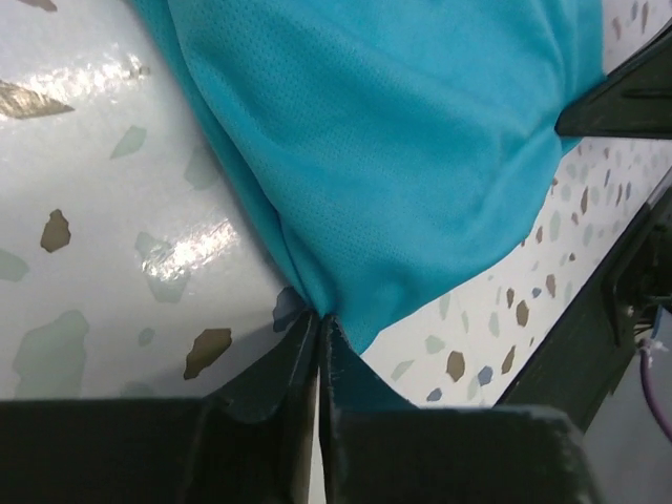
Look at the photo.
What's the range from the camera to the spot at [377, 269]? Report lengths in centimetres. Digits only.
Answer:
14.6
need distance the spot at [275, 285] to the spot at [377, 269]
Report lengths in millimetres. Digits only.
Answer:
36
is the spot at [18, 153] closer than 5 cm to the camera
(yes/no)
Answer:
No
